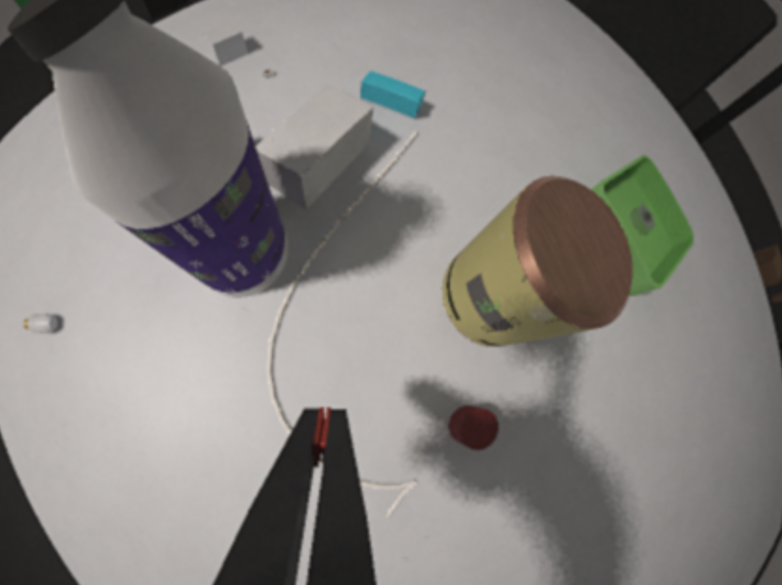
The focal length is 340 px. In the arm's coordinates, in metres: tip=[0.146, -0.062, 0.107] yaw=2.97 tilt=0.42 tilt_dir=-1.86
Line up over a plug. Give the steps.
Plug: pixel (40, 323)
Where the gripper would land: (330, 397)
Error right in the image ≈ -0.243 m
Error up in the image ≈ 0.042 m
Image right, in the arm's axes = (cos(yaw), sin(yaw)) = (cos(2.97), sin(2.97)) = (-0.985, 0.171)
Image up, in the arm's axes = (-sin(yaw), cos(yaw)) = (-0.171, -0.985)
Move = error right · image right + error up · image up = -0.243 · (-0.985, 0.171) + 0.042 · (-0.171, -0.985) = (0.232, -0.083) m
Target = tip + move = (0.146, -0.062) + (0.232, -0.083) = (0.378, -0.145) m
Distance to move = √(0.232² + (-0.083)²) = 0.246 m
Lined up before moving (within 0.02 m)? 0.246 ≥ 0.02, so no
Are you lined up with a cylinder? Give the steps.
Cylinder: pixel (473, 426)
Where the gripper would land: (330, 397)
Error right in the image ≈ 0.089 m
Error up in the image ≈ -0.017 m
Image right, in the arm's axes = (cos(yaw), sin(yaw)) = (cos(2.97), sin(2.97)) = (-0.985, 0.171)
Image up, in the arm's axes = (-sin(yaw), cos(yaw)) = (-0.171, -0.985)
Move = error right · image right + error up · image up = 0.089 · (-0.985, 0.171) + (-0.017) · (-0.171, -0.985) = (-0.085, 0.032) m
Target = tip + move = (0.146, -0.062) + (-0.085, 0.032) = (0.061, -0.030) m
Distance to move = √((-0.085)² + 0.032²) = 0.091 m
Lined up (within 0.02 m)? 0.091 ≥ 0.02, so no
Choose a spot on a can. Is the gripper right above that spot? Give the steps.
Can: pixel (541, 269)
Where the gripper would land: (330, 397)
Error right in the image ≈ 0.083 m
Error up in the image ≈ 0.057 m
Image right, in the arm's axes = (cos(yaw), sin(yaw)) = (cos(2.97), sin(2.97)) = (-0.985, 0.171)
Image up, in the arm's axes = (-sin(yaw), cos(yaw)) = (-0.171, -0.985)
Move = error right · image right + error up · image up = 0.083 · (-0.985, 0.171) + 0.057 · (-0.171, -0.985) = (-0.092, -0.042) m
Target = tip + move = (0.146, -0.062) + (-0.092, -0.042) = (0.054, -0.104) m
Distance to move = √((-0.092)² + (-0.042)²) = 0.101 m
Lined up (within 0.02 m)? 0.101 ≥ 0.02, so no
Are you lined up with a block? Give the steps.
Block: pixel (315, 145)
Where the gripper would land: (330, 397)
Error right in the image ≈ -0.013 m
Error up in the image ≈ 0.155 m
Image right, in the arm's axes = (cos(yaw), sin(yaw)) = (cos(2.97), sin(2.97)) = (-0.985, 0.171)
Image up, in the arm's axes = (-sin(yaw), cos(yaw)) = (-0.171, -0.985)
Move = error right · image right + error up · image up = -0.013 · (-0.985, 0.171) + 0.155 · (-0.171, -0.985) = (-0.014, -0.155) m
Target = tip + move = (0.146, -0.062) + (-0.014, -0.155) = (0.132, -0.217) m
Distance to move = √((-0.014)² + (-0.155)²) = 0.156 m
Lined up (within 0.02 m)? 0.156 ≥ 0.02, so no
